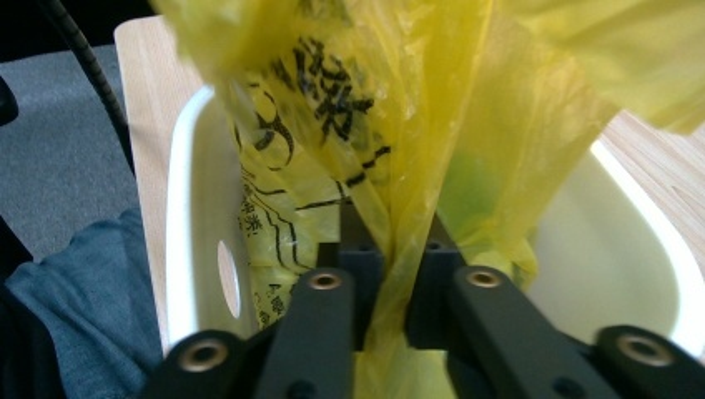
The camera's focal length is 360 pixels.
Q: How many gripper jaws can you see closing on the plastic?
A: Two jaws.
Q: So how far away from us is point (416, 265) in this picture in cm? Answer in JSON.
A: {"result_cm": 8.2}
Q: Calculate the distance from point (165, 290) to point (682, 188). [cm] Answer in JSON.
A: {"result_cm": 42.4}
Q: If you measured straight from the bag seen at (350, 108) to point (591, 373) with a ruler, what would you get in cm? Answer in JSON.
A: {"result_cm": 6.7}
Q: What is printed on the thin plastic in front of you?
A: It has black printed characters, lines and a curved symbol on it.
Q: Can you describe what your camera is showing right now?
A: My black gripper is holding a translucent yellow plastic bag with black printing over a pale, white-rimmed container on a light wood-grain surface, with someone's blue-clad leg at the left.
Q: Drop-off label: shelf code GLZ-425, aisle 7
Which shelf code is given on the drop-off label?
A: The shelf code is GLZ-425.
